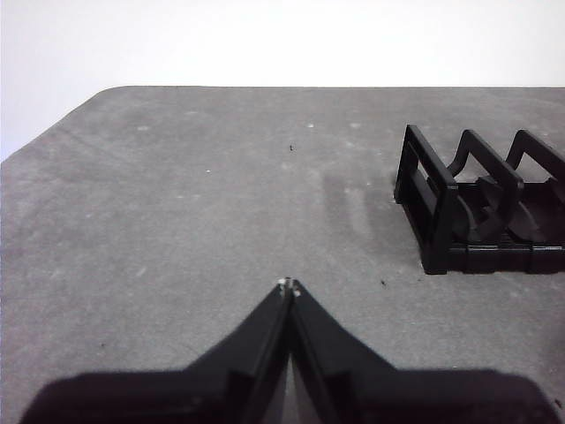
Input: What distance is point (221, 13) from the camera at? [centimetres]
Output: about 68.4 centimetres
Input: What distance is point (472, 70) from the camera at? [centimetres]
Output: about 74.4 centimetres
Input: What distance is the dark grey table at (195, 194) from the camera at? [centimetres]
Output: about 41.0 centimetres
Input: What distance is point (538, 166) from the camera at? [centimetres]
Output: about 47.3 centimetres
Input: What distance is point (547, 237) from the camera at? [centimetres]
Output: about 31.5 centimetres
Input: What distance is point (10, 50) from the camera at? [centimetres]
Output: about 70.0 centimetres
